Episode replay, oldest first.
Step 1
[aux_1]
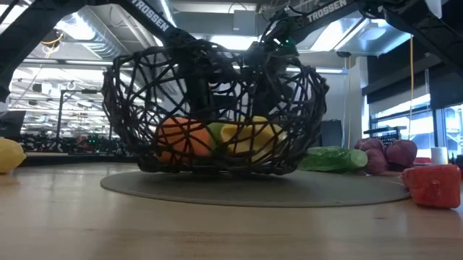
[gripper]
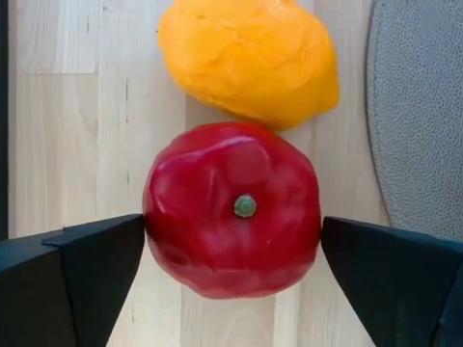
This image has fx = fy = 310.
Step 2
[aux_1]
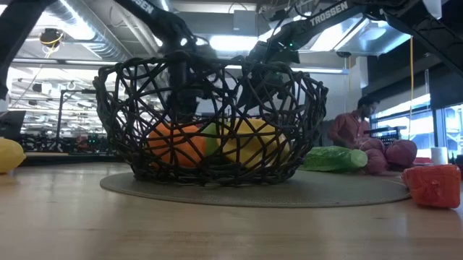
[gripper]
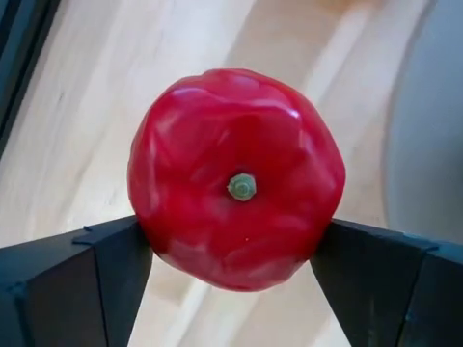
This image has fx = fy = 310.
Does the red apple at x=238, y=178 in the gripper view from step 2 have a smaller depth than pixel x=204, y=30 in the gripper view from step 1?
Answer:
Yes
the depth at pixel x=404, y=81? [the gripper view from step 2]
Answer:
18.5 cm
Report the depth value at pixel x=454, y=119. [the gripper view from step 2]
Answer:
18.8 cm
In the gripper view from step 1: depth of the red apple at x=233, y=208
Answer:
9.7 cm
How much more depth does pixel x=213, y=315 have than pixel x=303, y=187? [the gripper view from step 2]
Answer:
12.6 cm
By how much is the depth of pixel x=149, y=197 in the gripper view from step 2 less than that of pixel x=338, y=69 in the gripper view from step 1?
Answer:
6.4 cm
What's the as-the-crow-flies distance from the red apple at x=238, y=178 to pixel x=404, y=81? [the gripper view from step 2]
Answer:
15.1 cm
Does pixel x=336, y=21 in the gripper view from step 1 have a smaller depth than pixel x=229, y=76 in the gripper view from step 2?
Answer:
No
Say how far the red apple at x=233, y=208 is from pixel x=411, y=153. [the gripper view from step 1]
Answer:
9.5 cm
